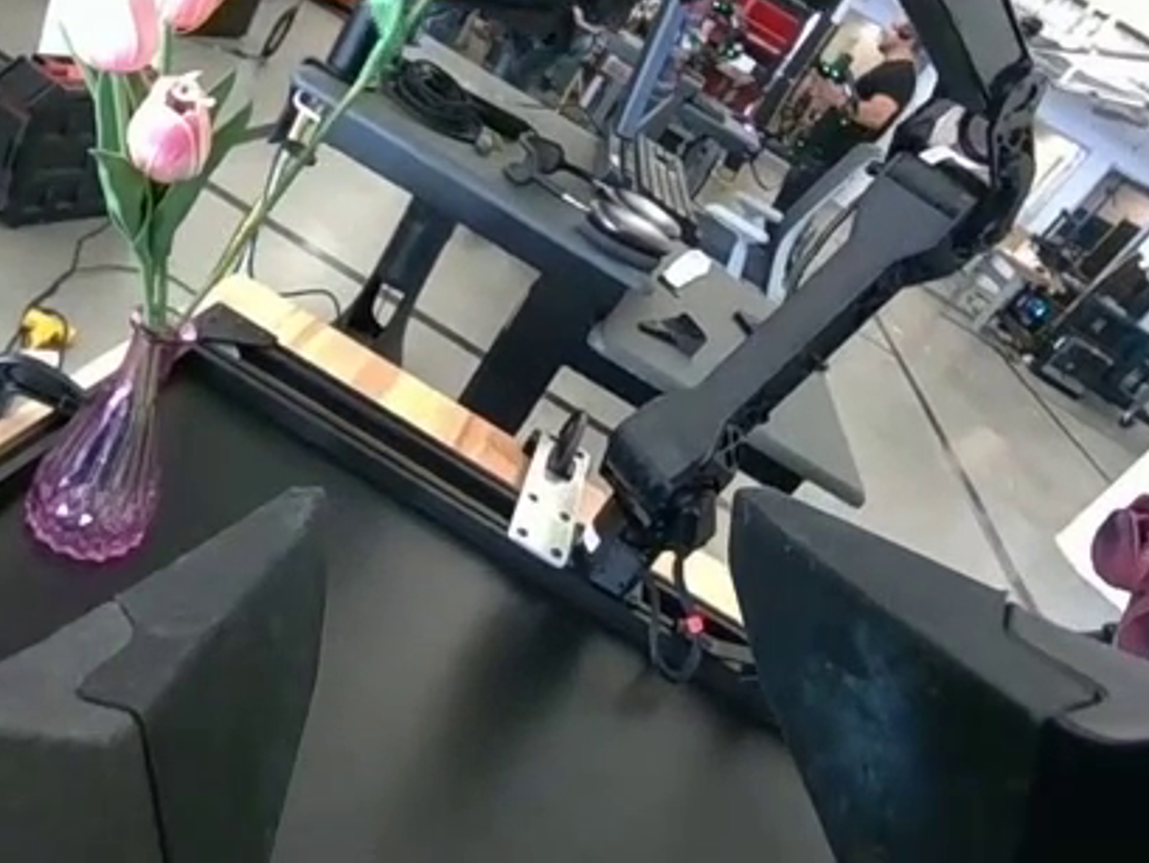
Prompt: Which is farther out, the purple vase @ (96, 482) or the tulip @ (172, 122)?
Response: The purple vase.

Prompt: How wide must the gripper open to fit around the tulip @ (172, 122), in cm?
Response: ~3.0cm.

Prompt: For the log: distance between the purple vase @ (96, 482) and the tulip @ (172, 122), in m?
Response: ~0.228m.

